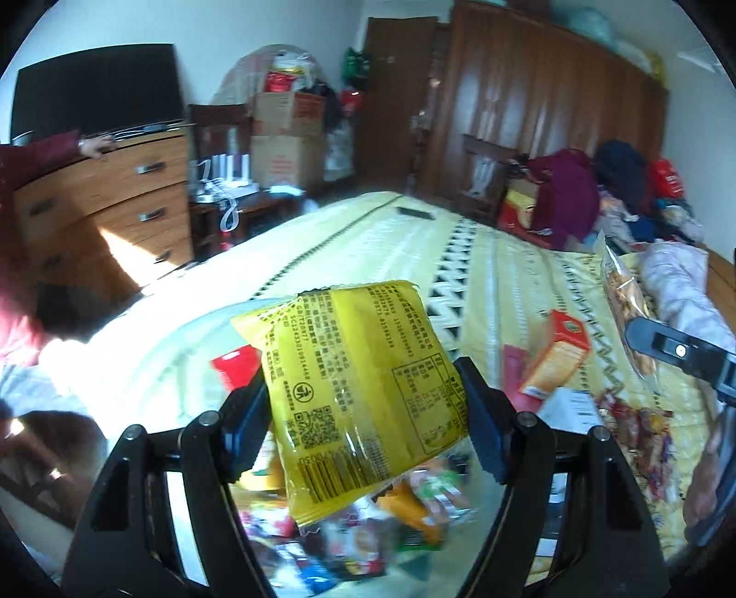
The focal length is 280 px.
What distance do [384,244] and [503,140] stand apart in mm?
1591

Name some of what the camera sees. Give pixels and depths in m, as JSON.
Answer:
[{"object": "yellow snack packet", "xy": [356, 391], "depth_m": 0.086}]

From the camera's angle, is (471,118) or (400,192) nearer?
(471,118)

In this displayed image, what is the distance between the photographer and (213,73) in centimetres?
99.8

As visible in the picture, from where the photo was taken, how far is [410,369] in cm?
9.5

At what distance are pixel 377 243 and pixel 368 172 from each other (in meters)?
1.950

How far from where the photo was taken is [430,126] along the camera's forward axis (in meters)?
1.949

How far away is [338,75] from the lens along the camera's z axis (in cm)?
198.5

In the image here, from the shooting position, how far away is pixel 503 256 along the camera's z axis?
925 millimetres

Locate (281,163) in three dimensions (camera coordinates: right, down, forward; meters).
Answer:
(-0.451, -0.708, 1.386)

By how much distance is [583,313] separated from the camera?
713 millimetres

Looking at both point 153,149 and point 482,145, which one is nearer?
point 153,149

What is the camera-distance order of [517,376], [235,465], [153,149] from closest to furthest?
[235,465] < [517,376] < [153,149]

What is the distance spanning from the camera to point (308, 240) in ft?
2.326

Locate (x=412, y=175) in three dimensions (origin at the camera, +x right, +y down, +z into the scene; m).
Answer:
(0.412, -0.991, 2.219)

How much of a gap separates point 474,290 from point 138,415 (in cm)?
72.9

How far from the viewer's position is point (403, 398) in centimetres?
8.8

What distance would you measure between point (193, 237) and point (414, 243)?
3.328 ft
